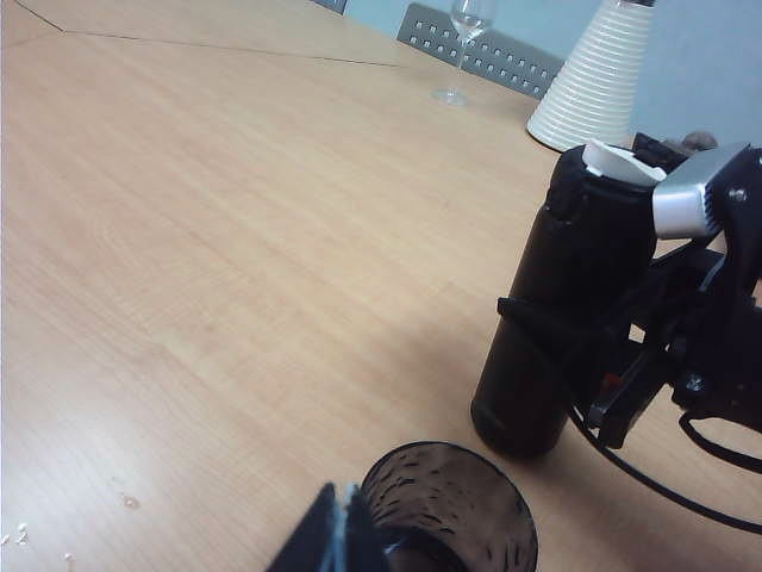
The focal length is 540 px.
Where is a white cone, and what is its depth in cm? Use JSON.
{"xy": [586, 104], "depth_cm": 85.0}
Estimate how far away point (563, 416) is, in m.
0.352
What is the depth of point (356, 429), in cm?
36.4
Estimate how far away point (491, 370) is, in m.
0.353
